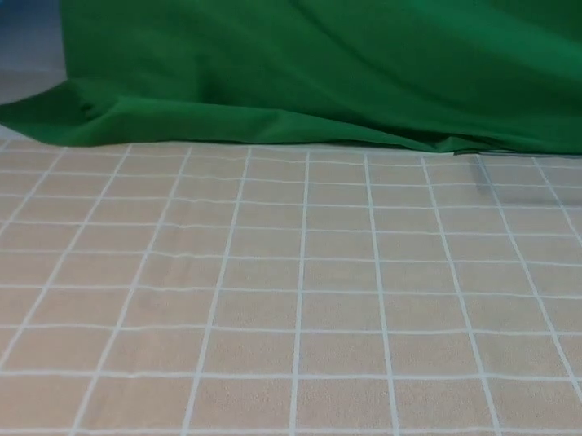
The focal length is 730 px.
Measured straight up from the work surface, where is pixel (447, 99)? About 40mm
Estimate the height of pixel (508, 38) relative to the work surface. About 92mm
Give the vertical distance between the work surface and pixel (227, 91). About 36mm
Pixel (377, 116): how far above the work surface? About 24mm
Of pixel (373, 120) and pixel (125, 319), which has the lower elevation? Pixel (125, 319)
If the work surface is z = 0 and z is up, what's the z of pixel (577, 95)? About 49mm
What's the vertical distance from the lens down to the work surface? About 234mm
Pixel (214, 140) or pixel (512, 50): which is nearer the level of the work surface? Pixel (214, 140)
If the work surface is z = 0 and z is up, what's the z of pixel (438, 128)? About 16mm
